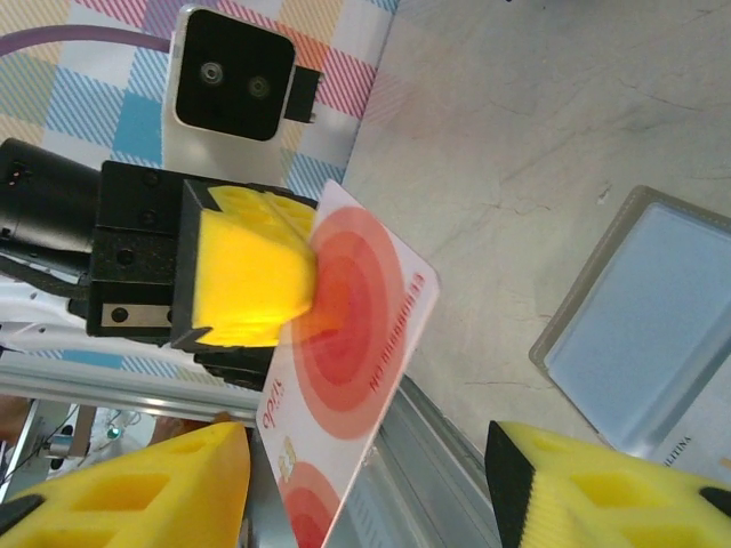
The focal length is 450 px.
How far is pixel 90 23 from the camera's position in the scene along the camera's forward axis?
61.4 cm

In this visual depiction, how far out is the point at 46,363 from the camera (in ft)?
2.274

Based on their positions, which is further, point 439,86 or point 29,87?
point 29,87

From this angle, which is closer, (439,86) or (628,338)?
(628,338)

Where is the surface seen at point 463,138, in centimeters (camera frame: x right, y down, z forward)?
(9.0, -11.9, 39.1)

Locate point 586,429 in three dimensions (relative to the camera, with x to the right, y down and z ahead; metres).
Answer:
(0.107, 0.073, 0.211)

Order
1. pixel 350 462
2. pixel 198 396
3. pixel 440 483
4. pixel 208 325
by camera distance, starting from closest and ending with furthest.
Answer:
pixel 350 462 → pixel 208 325 → pixel 440 483 → pixel 198 396

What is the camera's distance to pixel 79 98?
62.3 centimetres

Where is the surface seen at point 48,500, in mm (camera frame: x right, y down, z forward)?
(-44, 32, 62)

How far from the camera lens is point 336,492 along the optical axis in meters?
0.100

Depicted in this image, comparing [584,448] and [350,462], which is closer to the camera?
[584,448]

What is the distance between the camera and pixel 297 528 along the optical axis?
0.375 ft

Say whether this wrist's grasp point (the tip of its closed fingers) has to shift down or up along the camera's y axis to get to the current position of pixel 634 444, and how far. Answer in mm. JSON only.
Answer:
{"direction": "down", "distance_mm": 33}

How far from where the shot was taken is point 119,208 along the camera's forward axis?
160mm

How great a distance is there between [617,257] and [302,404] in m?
0.168

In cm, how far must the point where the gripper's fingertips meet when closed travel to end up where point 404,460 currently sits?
27.9

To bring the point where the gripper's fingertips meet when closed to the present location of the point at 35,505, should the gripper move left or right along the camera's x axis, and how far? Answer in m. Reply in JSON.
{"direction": "left", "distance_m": 0.046}

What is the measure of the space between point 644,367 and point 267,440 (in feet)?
0.503

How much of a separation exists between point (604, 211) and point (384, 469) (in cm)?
26.2

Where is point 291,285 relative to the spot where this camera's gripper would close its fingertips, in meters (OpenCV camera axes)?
(-0.019, -0.032, 0.025)

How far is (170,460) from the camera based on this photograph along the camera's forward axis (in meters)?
0.073

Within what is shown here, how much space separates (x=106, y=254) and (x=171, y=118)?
0.186 ft

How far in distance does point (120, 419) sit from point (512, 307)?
0.901 meters

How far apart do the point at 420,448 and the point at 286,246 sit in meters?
0.260

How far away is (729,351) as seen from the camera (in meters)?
0.157

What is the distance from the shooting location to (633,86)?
23.6 cm

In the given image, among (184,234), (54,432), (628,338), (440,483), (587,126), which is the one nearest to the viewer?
(184,234)
